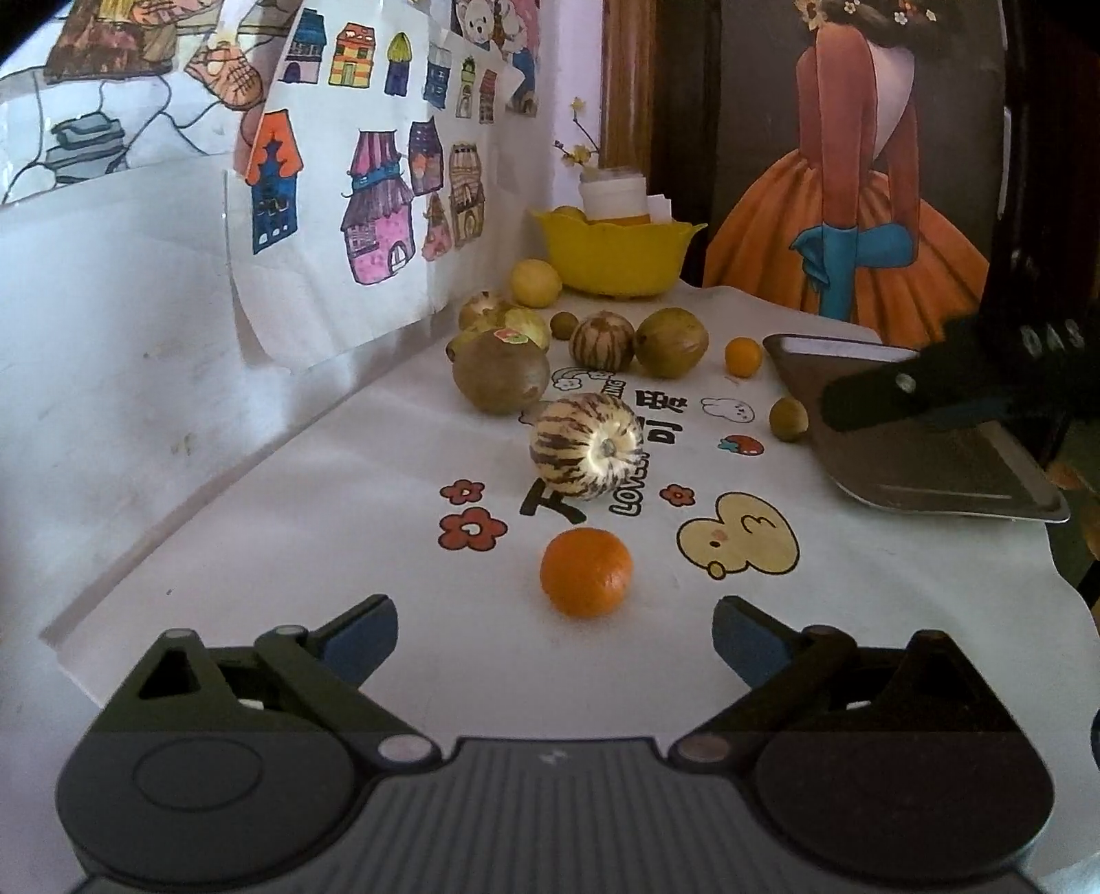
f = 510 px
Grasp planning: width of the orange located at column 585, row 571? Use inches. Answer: 1.3 in.
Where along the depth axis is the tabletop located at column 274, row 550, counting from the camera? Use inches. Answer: 7.9 in.
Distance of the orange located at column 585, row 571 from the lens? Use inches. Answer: 6.9 in.
